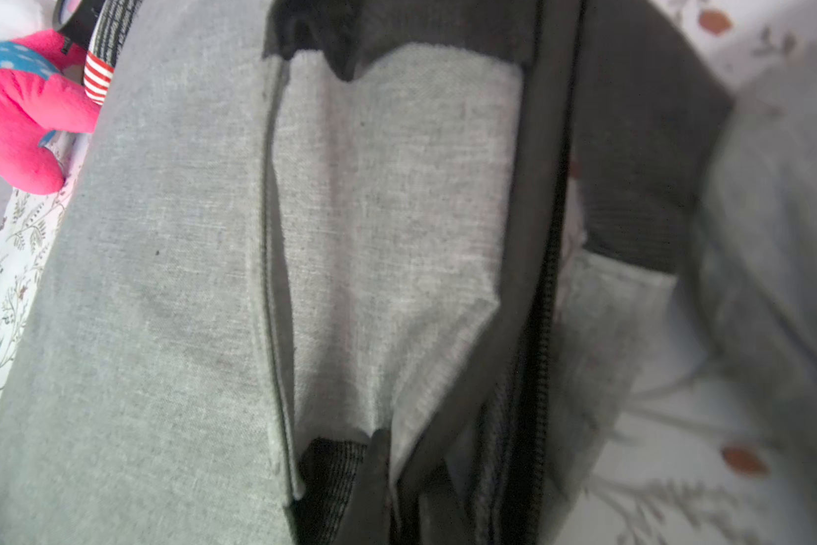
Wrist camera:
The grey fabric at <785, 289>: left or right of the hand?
Right, judging by the image.
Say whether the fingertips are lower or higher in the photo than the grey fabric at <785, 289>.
In the photo, the fingertips appear lower than the grey fabric at <785, 289>.
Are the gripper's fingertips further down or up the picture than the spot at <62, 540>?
The gripper's fingertips are further up in the picture.
